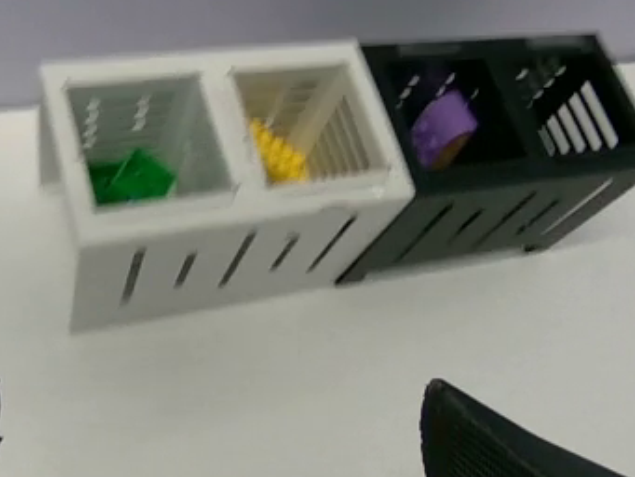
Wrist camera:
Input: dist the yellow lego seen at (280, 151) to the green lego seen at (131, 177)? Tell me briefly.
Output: Around 101 mm.
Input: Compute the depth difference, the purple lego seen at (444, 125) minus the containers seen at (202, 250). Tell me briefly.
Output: 113 mm, approximately.
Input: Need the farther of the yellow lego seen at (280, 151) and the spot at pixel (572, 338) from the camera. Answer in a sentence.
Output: The spot at pixel (572, 338) is the farther one.
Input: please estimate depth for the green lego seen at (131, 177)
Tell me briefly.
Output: 443 mm.
